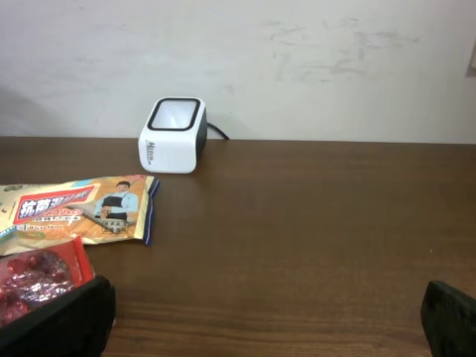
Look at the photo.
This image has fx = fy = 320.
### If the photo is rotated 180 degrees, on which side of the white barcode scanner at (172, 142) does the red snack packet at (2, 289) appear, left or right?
right

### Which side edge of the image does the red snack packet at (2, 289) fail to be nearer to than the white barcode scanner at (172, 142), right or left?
right

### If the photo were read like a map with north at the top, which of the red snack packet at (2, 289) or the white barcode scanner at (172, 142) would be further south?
the red snack packet

